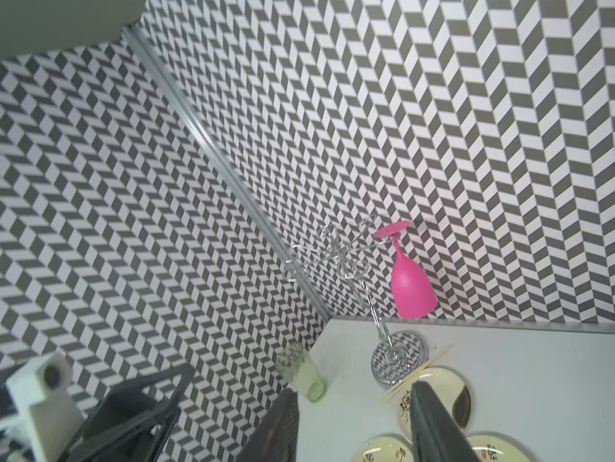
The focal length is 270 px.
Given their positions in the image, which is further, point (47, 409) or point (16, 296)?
point (16, 296)

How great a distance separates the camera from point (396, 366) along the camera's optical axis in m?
0.606

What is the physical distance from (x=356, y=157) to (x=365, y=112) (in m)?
0.086

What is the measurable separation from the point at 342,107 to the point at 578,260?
0.452 metres

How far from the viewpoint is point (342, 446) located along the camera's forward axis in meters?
0.537

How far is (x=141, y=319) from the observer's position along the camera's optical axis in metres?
0.654

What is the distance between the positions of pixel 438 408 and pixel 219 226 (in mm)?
790

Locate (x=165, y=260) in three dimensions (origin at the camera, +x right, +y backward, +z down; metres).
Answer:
(-0.342, -0.705, 0.071)

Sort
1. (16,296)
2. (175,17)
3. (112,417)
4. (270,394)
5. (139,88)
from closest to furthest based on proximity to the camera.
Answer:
1. (112,417)
2. (16,296)
3. (175,17)
4. (139,88)
5. (270,394)

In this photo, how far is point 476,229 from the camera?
460mm

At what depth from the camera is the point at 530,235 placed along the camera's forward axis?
0.406 meters

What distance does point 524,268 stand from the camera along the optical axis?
441 mm

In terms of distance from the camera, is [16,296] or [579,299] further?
[16,296]

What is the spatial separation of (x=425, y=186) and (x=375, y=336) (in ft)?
1.441

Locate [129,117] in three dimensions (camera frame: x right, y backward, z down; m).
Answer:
(-0.417, -0.706, -0.249)

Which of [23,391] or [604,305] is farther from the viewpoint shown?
[604,305]

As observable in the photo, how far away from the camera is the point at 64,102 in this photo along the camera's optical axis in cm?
63.5

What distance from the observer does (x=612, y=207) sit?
0.322m

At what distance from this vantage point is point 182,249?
0.734m

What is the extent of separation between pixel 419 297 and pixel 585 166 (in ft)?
1.031

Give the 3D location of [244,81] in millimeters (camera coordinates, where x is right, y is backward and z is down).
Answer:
(-130, -608, -296)

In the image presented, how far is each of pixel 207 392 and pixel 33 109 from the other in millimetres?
678

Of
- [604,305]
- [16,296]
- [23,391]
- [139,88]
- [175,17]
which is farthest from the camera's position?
[139,88]
